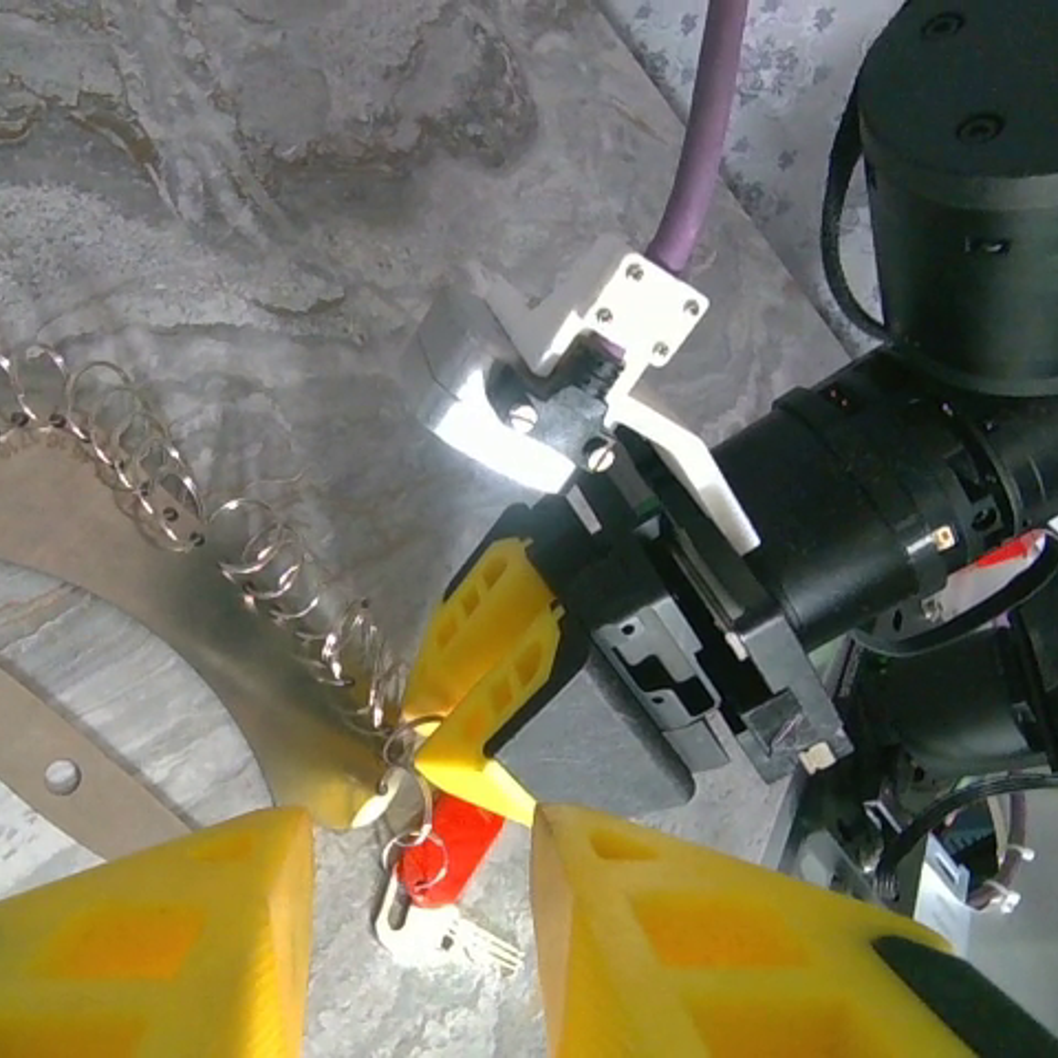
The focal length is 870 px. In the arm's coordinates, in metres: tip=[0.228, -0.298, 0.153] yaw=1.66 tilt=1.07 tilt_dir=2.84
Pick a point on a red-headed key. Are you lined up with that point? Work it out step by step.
Red-headed key: at (433, 869)
Spot straight below the gripper: (76, 929)
Gap right in the image ≈ 0.095 m
Gap up in the image ≈ 0.020 m
Image right, in the arm's axes = (cos(yaw), sin(yaw)) = (cos(1.66), sin(1.66)) = (-0.089, 0.996)
Image up, in the arm's axes = (-sin(yaw), cos(yaw)) = (-0.996, -0.089)
Move = gap right × image right + gap up × image up = 0.095 × (-0.089, 0.996) + 0.020 × (-0.996, -0.089) = (-0.028, 0.093) m
Goal = tip + move = (0.228, -0.298) + (-0.028, 0.093) = (0.200, -0.205) m
Length of the move = √((-0.028)² + 0.093²) = 0.097 m
Lined up (within 0.02 m)? 0.097 ≥ 0.02, so no
